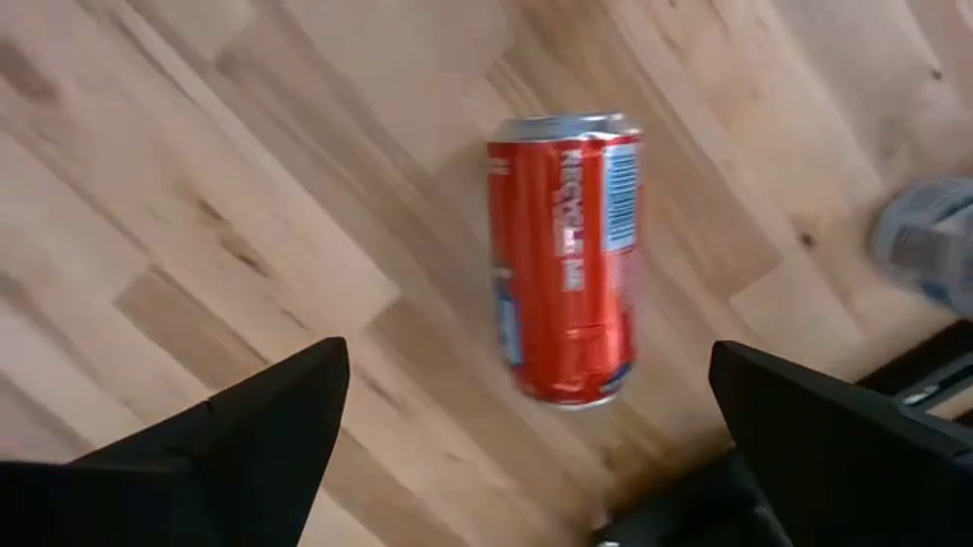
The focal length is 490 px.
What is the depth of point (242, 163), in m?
0.25
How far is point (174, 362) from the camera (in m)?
0.29
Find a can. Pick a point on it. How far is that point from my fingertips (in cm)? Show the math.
Where the fingertips would meet: pixel (544, 357), depth ≈ 10.9 cm
Can: pixel (566, 189), depth ≈ 18.4 cm
Ahead = object depth − fingertip depth = 18.4 − 10.9 = 7.5 cm
Right of the fingertips ≈ 1.5 cm
Down from the fingertips ≈ -5.0 cm
Straight-line distance = √(ahead² + right² + down²) = √(7.5² + 1.5² + (-5.0)²) = 9.1 cm
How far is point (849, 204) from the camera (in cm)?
24.5
